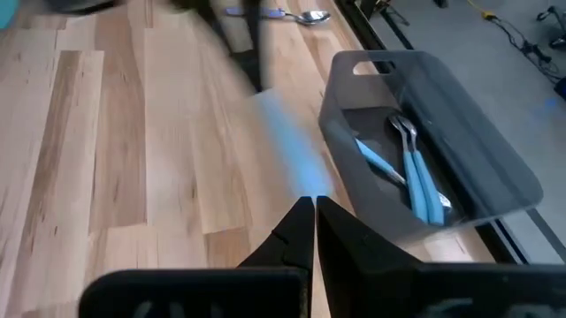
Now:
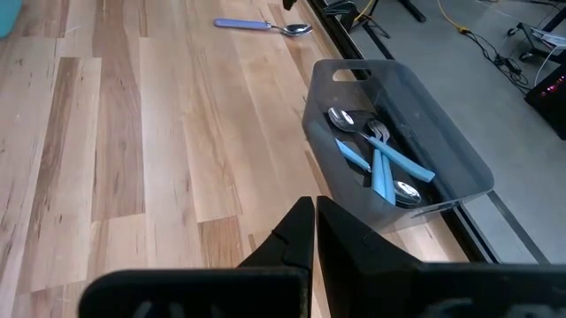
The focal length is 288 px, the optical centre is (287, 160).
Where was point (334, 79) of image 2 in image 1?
[355, 72]
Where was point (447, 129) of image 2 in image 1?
[485, 130]
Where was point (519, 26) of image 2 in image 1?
[550, 9]
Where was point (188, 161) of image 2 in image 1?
[194, 164]
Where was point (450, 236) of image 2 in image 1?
[484, 250]
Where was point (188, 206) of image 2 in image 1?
[194, 215]
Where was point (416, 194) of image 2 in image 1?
[446, 203]
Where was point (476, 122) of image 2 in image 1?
[500, 114]
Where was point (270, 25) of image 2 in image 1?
[284, 12]
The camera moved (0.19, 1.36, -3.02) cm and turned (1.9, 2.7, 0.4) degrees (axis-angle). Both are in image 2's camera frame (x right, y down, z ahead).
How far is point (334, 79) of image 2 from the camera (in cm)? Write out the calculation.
Same point in image 1: (355, 72)
Lens distortion: small
With the camera's turn undone = (355, 72) rotated by (-1.9, -2.7, -0.4) degrees = (340, 83)
Parallax in x = 340 - 334 = 6 px, too small to triangulate
Estimated depth ≈ 37.5 cm
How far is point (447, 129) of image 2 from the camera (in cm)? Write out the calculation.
Same point in image 1: (485, 130)
Lens distortion: small
With the camera's turn undone = (485, 130) rotated by (-1.9, -2.7, -0.4) degrees = (465, 139)
Parallax in x = 465 - 447 = 18 px
Pixels from centre = 465 - 287 = 178 px
Depth = (focal length × move right - pixels from centre × move ahead) / parallax = (288 × 0.19 - 178 × (-3.02)) / 18 = (54.72 - (-537.56)) / 18 = 592.28 / 18 = 32.9 cm
